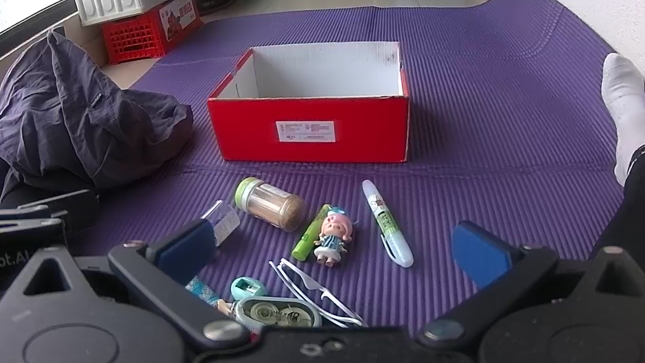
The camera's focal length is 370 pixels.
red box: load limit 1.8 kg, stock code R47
Ignore everything else; how wide is the open-topped red shoebox at 309,129 in millimeters? Answer in JSON. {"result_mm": 274}
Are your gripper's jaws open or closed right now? My gripper's jaws are open.
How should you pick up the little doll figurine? Gently, by its body
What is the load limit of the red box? 1.8 kg
Sanity check: how long is the toothpick jar at 271,205 really in millimeters? Answer in JSON. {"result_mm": 91}
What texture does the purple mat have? It has a ribbed texture with raised lines.
